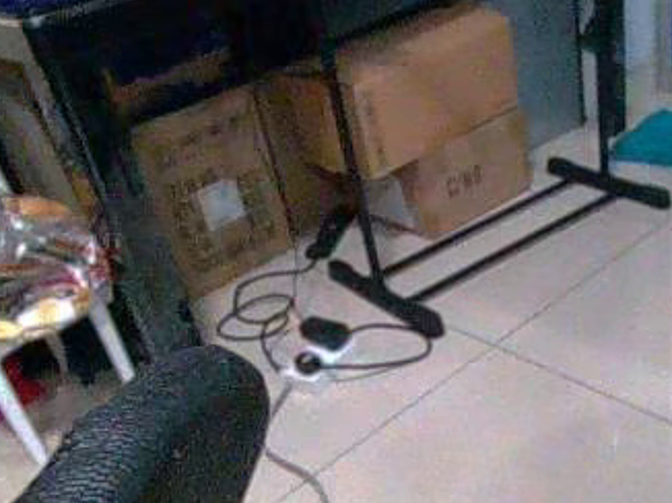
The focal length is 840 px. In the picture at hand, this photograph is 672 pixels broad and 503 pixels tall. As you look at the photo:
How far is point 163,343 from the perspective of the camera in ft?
4.984

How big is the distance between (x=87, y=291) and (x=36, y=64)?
351 millimetres

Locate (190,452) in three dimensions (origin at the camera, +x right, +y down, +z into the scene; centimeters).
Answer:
(-1.3, 1.8, 7.5)

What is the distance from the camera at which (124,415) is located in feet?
0.258

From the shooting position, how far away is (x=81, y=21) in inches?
51.22

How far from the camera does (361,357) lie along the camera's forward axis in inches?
60.73

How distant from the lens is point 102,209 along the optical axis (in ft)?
4.588

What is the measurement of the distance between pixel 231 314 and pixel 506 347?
1.968ft

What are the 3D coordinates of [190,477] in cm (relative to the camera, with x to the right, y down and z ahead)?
(-1.2, 2.0, 7.4)

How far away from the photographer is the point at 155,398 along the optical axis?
0.083m

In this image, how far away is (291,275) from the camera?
6.106 feet

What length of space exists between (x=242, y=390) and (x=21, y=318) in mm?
1366

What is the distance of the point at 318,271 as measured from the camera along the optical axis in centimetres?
185.4

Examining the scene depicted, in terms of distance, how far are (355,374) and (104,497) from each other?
1454mm

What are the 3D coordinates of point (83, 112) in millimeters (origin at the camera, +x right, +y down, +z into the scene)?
(-369, -203, 1339)

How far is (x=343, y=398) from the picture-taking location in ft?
4.770
